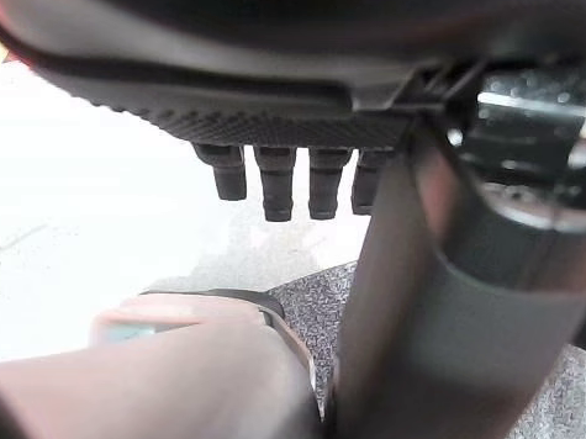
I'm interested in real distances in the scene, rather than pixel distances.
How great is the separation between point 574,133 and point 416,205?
2.2 cm

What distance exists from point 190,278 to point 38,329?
19.0cm

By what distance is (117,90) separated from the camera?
0.064m

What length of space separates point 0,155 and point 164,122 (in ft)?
1.859

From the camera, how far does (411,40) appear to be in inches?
1.98

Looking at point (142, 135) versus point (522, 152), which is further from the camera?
point (142, 135)

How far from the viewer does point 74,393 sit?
0.103 m

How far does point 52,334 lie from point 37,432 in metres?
0.467

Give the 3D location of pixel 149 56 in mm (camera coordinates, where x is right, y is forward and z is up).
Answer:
(-20, 55, 23)

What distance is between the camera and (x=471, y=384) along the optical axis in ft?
0.204

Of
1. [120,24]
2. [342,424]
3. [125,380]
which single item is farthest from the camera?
[125,380]

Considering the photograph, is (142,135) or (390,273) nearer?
(390,273)

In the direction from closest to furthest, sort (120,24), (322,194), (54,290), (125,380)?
1. (120,24)
2. (125,380)
3. (322,194)
4. (54,290)

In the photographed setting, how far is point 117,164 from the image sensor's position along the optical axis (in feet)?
1.740

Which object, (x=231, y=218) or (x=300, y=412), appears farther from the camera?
(x=231, y=218)

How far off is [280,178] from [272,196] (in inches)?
0.53

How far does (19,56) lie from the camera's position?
6.3 cm

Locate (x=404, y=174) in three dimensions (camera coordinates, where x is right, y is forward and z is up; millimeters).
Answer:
(19, 65, 8)

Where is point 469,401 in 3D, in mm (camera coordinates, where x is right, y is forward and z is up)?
(31, 64, -32)

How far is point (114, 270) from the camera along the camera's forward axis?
50.5 cm

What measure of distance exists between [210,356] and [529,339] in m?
0.093

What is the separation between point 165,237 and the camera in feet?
1.724

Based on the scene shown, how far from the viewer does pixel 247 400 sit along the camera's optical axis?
9.8cm
